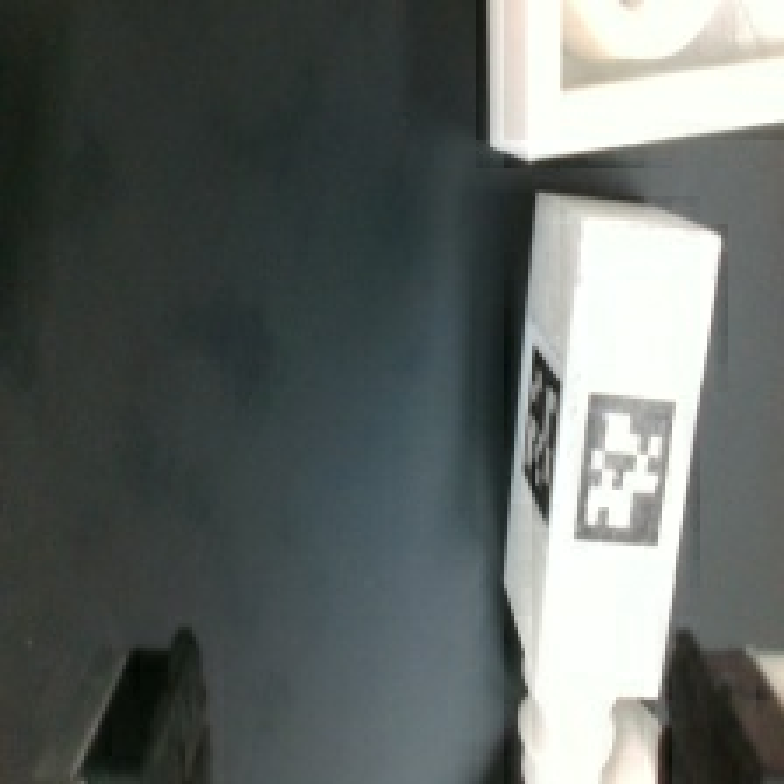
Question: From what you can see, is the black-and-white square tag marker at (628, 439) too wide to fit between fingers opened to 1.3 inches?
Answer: no

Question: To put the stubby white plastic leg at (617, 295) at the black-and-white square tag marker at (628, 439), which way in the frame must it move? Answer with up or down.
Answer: down

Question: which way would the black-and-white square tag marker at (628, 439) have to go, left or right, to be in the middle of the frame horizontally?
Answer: left

